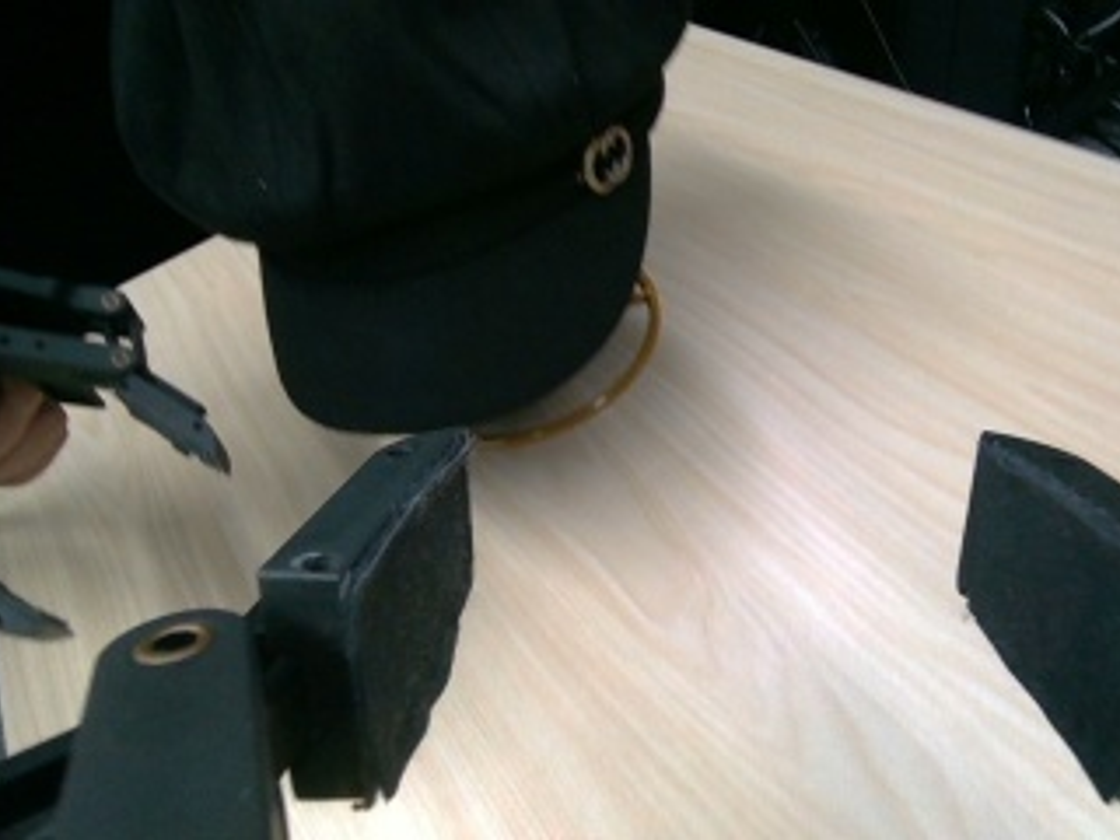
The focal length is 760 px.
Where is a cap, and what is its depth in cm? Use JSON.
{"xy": [400, 138], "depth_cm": 22.3}
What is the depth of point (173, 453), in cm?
41.2
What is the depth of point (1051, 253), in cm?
39.0
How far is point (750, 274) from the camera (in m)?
0.421
